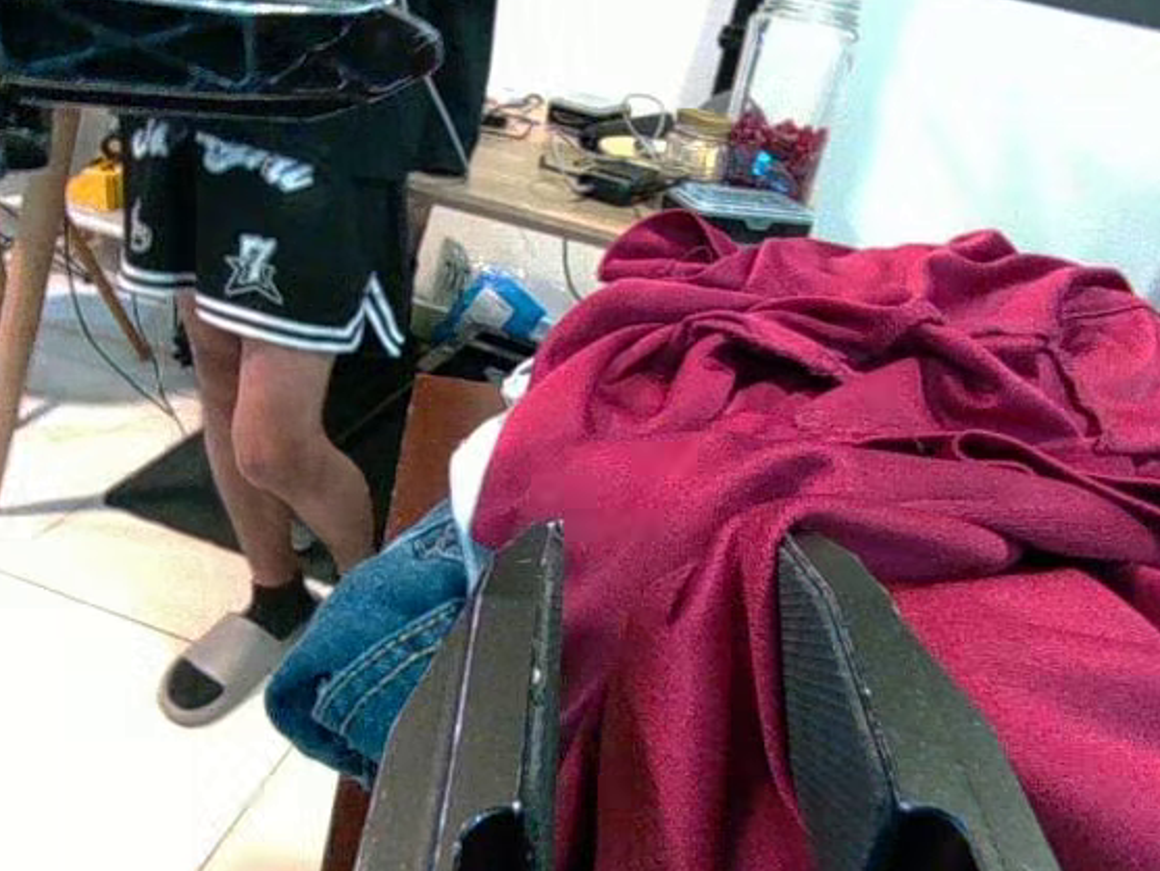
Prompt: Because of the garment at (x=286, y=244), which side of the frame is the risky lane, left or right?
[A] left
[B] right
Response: [A] left

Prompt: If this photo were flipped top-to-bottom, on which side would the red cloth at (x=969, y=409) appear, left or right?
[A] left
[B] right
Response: [B] right

